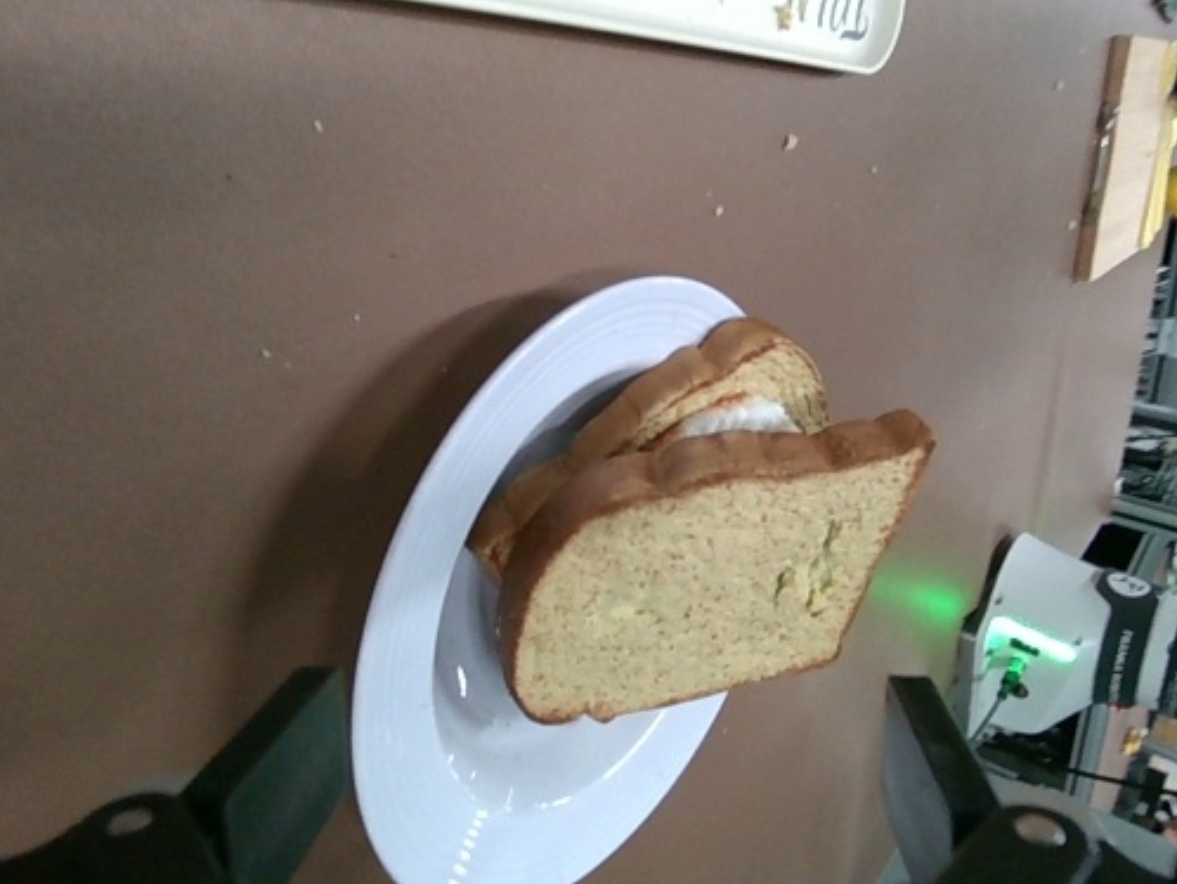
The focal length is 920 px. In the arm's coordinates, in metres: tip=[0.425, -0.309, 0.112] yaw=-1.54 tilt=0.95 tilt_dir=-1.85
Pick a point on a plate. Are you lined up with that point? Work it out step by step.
Plate: pixel (490, 809)
Spot straight below the gripper: (259, 540)
Offset right in the picture ≈ 0.047 m
Offset up in the picture ≈ -0.115 m
Picture right, in the arm's axes = (cos(yaw), sin(yaw)) = (cos(-1.54), sin(-1.54)) = (0.031, -1.000)
Picture up, in the arm's axes = (-sin(yaw), cos(yaw)) = (1.000, 0.031)
Move = offset right × picture right + offset up × picture up = 0.047 × (0.031, -1.000) + (-0.115) × (1.000, 0.031) = (-0.114, -0.051) m
Goal = tip + move = (0.425, -0.309) + (-0.114, -0.051) = (0.311, -0.360) m
Distance to move = √((-0.114)² + (-0.051)²) = 0.125 m
Lined up (within 0.02 m)? 0.125 ≥ 0.02, so no
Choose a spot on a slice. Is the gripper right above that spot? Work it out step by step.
Slice: pixel (700, 566)
Spot straight below the gripper: (259, 540)
Offset right in the picture ≈ 0.107 m
Offset up in the picture ≈ -0.038 m
Picture right, in the arm's axes = (cos(yaw), sin(yaw)) = (cos(-1.54), sin(-1.54)) = (0.031, -1.000)
Picture up, in the arm's axes = (-sin(yaw), cos(yaw)) = (1.000, 0.031)
Move = offset right × picture right + offset up × picture up = 0.107 × (0.031, -1.000) + (-0.038) × (1.000, 0.031) = (-0.035, -0.108) m
Goal = tip + move = (0.425, -0.309) + (-0.035, -0.108) = (0.390, -0.417) m
Distance to move = √((-0.035)² + (-0.108)²) = 0.114 m
Lined up (within 0.02 m)? 0.114 ≥ 0.02, so no
